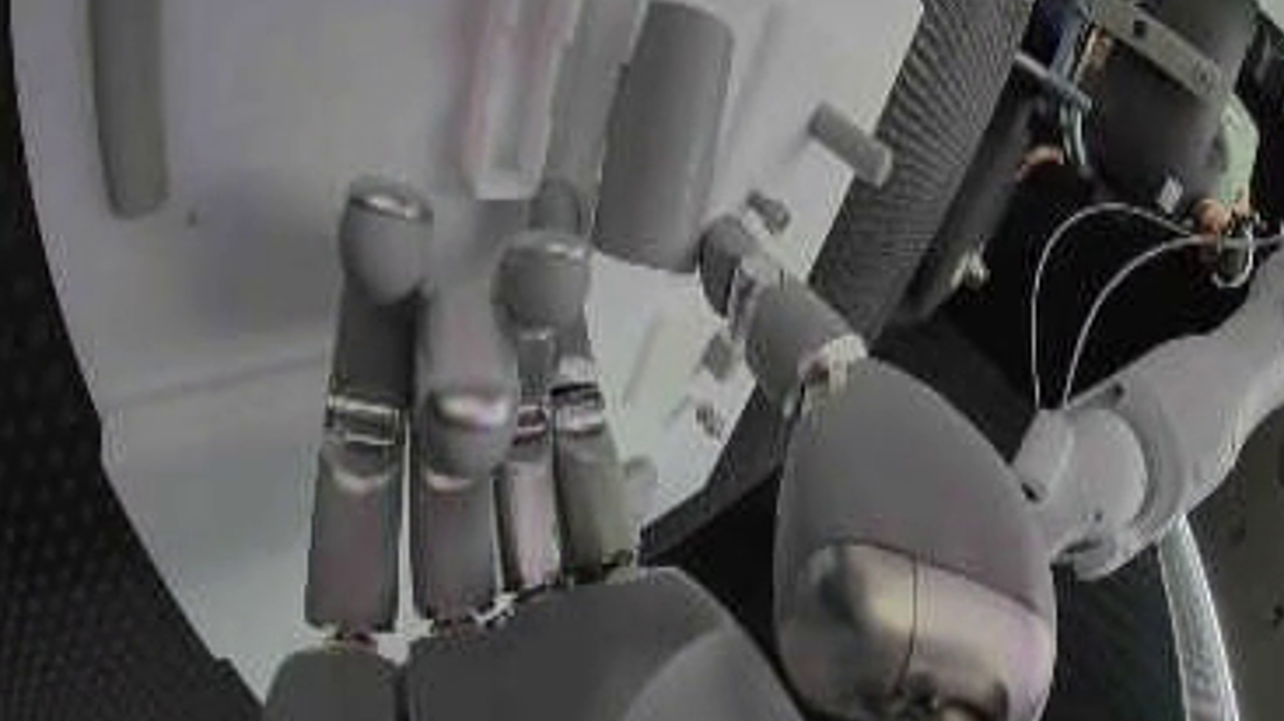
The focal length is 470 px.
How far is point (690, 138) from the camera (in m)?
0.124
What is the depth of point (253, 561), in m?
0.131
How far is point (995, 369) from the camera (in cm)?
211.3
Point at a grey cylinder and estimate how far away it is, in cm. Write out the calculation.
Pixel: (666, 113)
Edge pixels: (609, 125), (716, 143)
Apparent span = √((716 − 609)² + (143 − 125)²) = 109 px
Physical span ≈ 3.0 cm
Distance = focal length × physical span ÷ apparent span = 470 × 3.0 ÷ 109 = 12.9 cm
